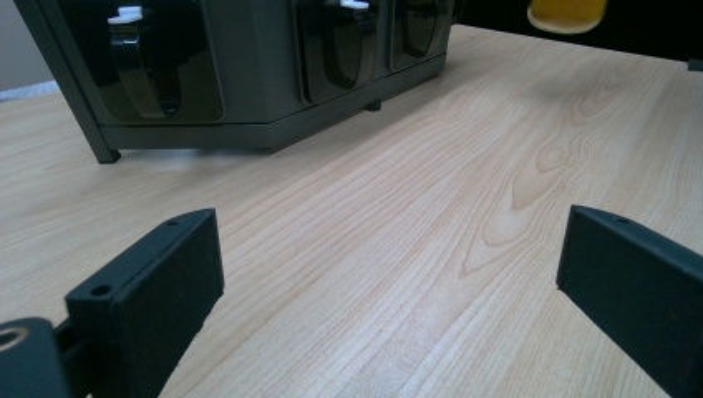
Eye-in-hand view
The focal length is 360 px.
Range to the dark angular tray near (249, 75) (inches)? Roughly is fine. The dark angular tray near (249, 75) has a depth from the camera of 10 in.
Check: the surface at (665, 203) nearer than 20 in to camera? yes
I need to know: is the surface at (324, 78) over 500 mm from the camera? no
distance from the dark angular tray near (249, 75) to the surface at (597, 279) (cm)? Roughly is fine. Going straight from the dark angular tray near (249, 75) to the surface at (597, 279) covers 23 cm.
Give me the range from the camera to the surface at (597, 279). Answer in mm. Relative to the camera, the surface at (597, 279) sits at a depth of 84 mm.
